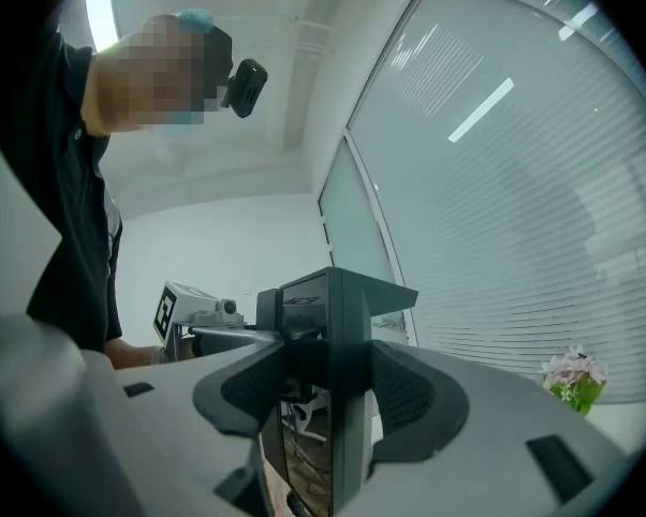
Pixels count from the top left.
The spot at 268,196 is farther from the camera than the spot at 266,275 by 26 cm.
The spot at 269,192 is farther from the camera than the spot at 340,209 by 55 cm.
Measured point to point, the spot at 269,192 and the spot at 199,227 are 94 cm apart.
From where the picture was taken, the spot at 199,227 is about 154 cm away.
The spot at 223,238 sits 158 cm from the camera.
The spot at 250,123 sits 171 cm from the camera.
